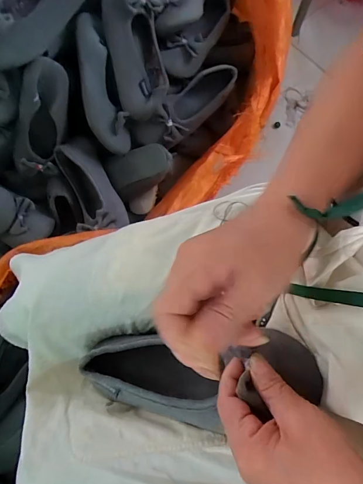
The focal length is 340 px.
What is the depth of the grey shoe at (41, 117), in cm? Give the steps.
Edges: (48, 57), (34, 177)
Physical span parallel to the image plane ≈ 21.7 cm
Span in the image = √((48 - 34)² + (177 - 57)²) = 121 px
Distance = focal length · physical span / span in the image = 340 · 21.7 / 121 = 61.0 cm
